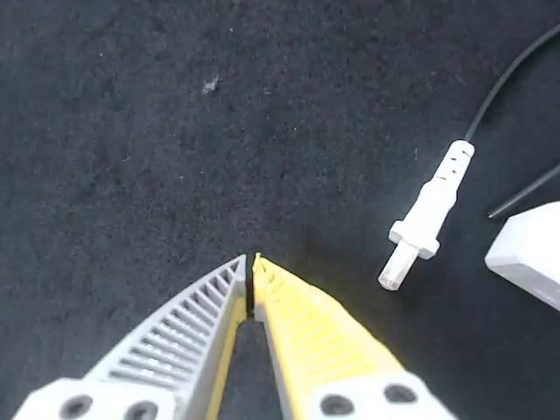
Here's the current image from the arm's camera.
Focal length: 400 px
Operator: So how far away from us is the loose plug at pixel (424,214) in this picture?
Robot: 12.2 cm
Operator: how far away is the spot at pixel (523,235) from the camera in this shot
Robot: 11.5 cm
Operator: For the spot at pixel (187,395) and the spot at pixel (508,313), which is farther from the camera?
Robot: the spot at pixel (508,313)
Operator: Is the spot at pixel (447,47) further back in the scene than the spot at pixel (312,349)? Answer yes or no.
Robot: yes
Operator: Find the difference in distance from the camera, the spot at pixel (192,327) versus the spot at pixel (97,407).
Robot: 2.8 cm
